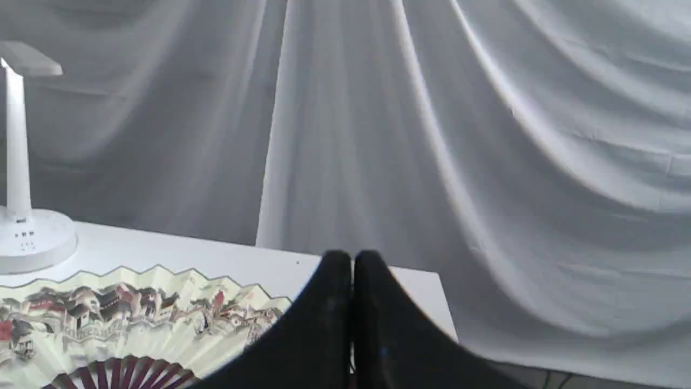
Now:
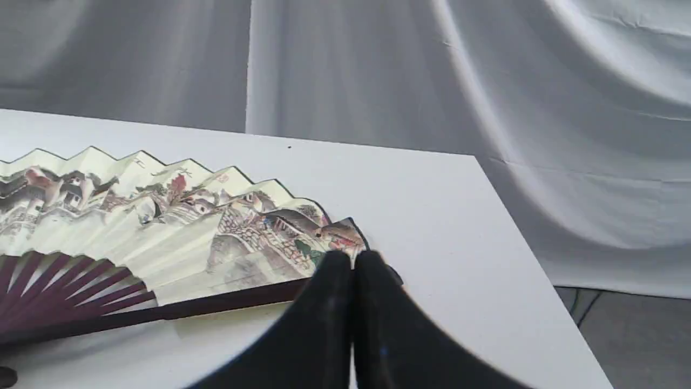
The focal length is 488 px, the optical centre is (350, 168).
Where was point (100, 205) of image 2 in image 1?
[169, 318]
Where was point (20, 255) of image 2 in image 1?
[122, 358]
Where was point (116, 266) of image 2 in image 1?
[184, 368]
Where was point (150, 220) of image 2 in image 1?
[202, 331]
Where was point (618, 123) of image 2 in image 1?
[581, 221]
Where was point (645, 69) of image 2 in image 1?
[603, 178]
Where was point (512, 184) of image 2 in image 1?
[488, 269]
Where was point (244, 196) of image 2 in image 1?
[264, 312]
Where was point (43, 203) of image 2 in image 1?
[130, 314]
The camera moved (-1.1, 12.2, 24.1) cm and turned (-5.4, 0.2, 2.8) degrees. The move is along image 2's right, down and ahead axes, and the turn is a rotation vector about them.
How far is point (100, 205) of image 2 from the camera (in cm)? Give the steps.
Match in image 1: (169, 318)
Lens distortion: small
With the camera's turn undone = (169, 318) rotated by (5.4, -0.2, -2.8) degrees = (178, 278)
Parallax in x = 178 − 100 = 78 px
Pixels from centre = 178 − 350 = -172 px
Depth = (focal length × move right − pixels from centre × move ahead) / parallax = (488 × (-1.1) − (-172) × 24.1) / 78 = (-536.8 − (-4145.2)) / 78 = 3608.4 / 78 = 46.3 cm
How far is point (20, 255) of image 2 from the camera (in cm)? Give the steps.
Match in image 1: (122, 358)
Lens distortion: small
With the camera's turn undone = (122, 358) rotated by (5.4, -0.2, -2.8) degrees = (135, 317)
Parallax in x = 135 − 20 = 115 px
Pixels from centre = 135 − 350 = -215 px
Depth = (focal length × move right − pixels from centre × move ahead) / parallax = (488 × (-1.1) − (-215) × 24.1) / 115 = (-536.8 − (-5181.5)) / 115 = 4644.7 / 115 = 40.4 cm
